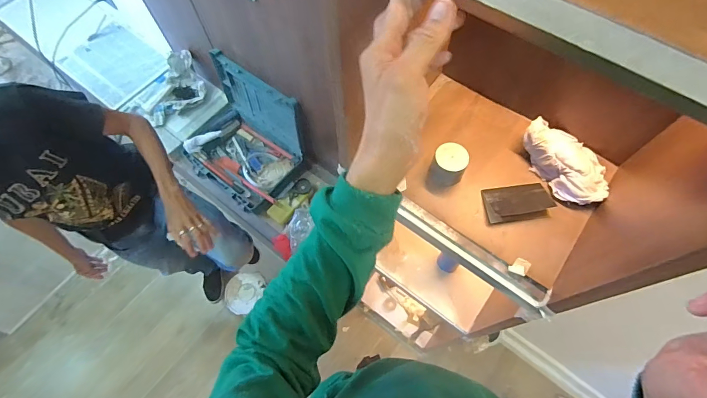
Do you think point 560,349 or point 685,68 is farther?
point 560,349

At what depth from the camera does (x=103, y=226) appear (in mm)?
1157

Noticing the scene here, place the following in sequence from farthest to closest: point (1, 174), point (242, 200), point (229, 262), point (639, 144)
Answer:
1. point (242, 200)
2. point (229, 262)
3. point (1, 174)
4. point (639, 144)

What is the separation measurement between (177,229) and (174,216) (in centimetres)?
3.4

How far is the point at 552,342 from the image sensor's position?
5.804 feet

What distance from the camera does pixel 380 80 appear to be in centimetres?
26.8

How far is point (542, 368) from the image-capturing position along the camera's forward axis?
1.812 m

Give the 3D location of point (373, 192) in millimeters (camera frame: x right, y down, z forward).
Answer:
(16, -6, 305)

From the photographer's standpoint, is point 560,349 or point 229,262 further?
point 560,349

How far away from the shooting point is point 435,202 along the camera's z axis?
70.5cm

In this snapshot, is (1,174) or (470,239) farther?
(1,174)

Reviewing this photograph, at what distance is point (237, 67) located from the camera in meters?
1.576

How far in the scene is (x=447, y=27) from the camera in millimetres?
264

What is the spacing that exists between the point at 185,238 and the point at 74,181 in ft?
1.118

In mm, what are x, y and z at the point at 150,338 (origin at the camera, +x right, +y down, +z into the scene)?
(-1137, 782, 2084)

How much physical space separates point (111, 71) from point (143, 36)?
26.5cm

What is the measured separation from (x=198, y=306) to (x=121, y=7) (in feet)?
5.572

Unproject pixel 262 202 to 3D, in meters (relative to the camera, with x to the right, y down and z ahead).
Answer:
(-0.419, 0.014, 1.713)

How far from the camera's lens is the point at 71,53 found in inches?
82.42

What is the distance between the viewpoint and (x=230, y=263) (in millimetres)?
1173

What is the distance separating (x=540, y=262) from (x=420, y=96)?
51.8cm

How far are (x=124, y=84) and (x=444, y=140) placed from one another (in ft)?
6.258

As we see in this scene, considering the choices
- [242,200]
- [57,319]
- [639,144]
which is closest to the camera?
[639,144]
